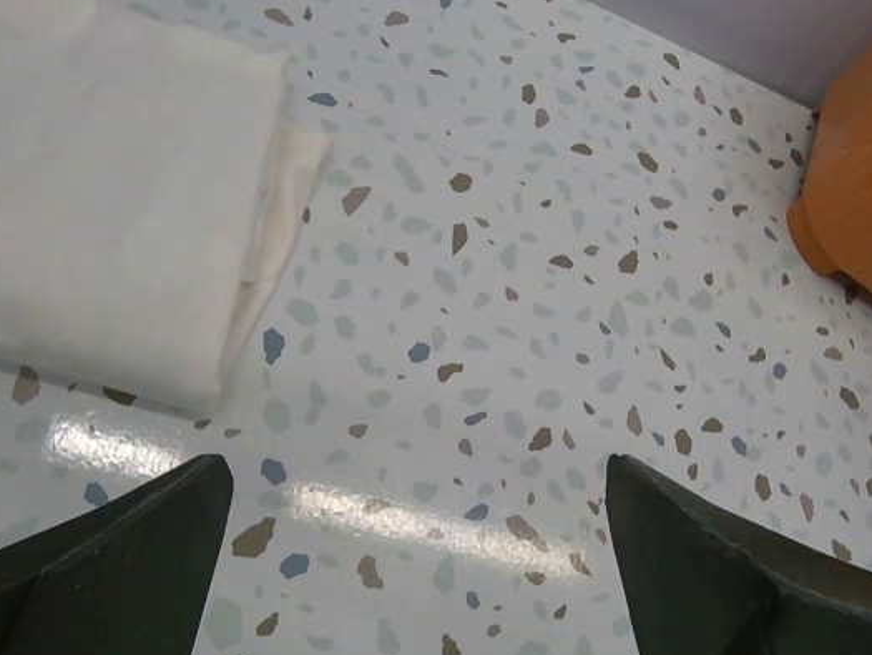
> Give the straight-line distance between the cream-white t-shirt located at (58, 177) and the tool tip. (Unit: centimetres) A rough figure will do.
~29 centimetres
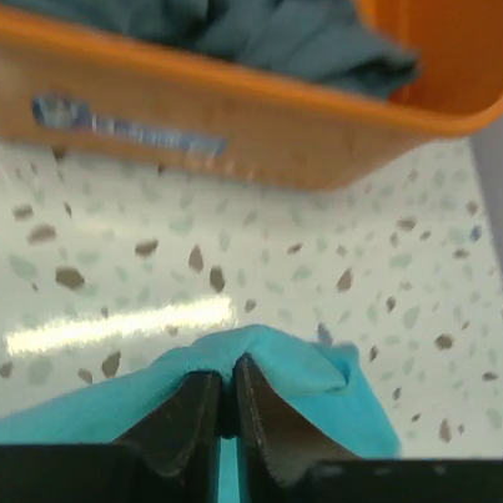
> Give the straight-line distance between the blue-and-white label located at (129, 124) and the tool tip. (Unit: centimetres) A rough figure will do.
~20 centimetres
